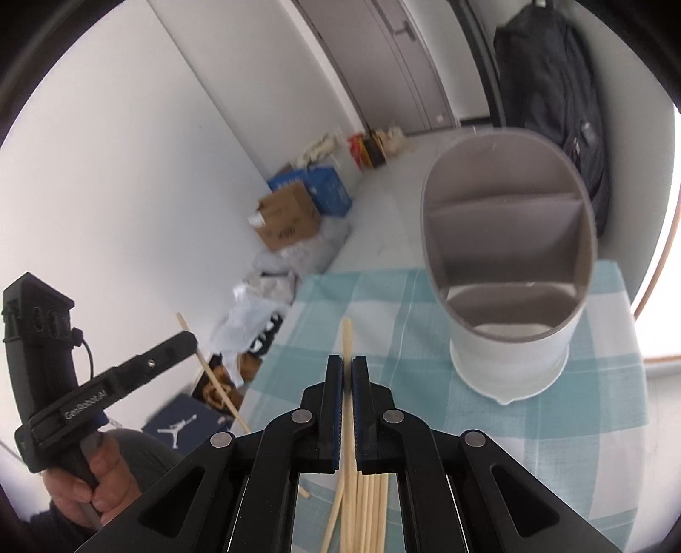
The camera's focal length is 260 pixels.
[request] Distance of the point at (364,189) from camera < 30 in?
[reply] No
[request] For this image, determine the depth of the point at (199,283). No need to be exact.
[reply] Roughly 38 in from the viewpoint.
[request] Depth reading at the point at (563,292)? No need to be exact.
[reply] It's 4 in away.
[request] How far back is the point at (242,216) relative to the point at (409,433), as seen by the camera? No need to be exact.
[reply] Close to 42 in.
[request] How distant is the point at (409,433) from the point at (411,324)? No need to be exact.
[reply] Just about 9 in.
